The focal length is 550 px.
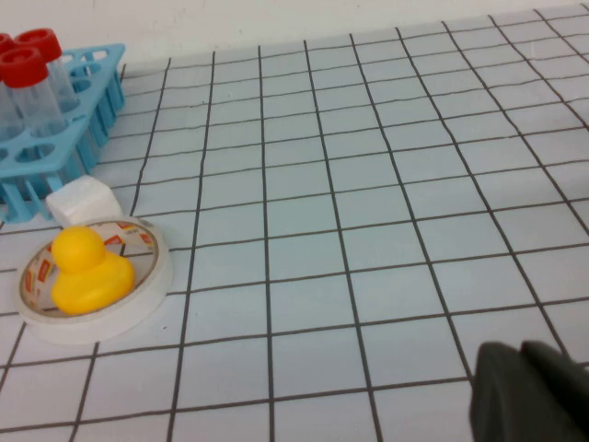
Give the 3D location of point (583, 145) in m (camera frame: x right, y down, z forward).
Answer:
(0.207, -0.059, 0.393)

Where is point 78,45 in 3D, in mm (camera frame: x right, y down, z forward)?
(-208, -183, 559)

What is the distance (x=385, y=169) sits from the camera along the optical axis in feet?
1.282

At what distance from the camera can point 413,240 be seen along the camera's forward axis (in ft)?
1.097

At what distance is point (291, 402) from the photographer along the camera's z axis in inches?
10.27

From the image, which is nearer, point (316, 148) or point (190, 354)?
point (190, 354)

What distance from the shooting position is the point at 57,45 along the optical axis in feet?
1.269

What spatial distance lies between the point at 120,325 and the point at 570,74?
0.409 m

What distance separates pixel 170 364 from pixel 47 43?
0.777 ft

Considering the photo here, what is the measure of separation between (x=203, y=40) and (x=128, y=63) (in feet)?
0.260

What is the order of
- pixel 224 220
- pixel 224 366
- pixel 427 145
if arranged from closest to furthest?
pixel 224 366
pixel 224 220
pixel 427 145

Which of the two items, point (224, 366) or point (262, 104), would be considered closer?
point (224, 366)

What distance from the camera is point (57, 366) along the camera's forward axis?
289mm

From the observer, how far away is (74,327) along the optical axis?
291 millimetres

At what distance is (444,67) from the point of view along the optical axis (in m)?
0.495

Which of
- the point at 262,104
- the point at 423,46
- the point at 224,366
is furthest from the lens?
the point at 423,46

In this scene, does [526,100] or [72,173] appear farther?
[526,100]

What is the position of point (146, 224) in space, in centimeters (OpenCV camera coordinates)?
(-8.7, -0.3, 34.5)

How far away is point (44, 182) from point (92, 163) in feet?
0.187

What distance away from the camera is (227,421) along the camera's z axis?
25.7cm

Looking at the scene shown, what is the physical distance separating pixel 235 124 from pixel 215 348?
8.76 inches

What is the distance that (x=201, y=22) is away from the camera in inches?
21.62

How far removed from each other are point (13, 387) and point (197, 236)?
0.434 ft
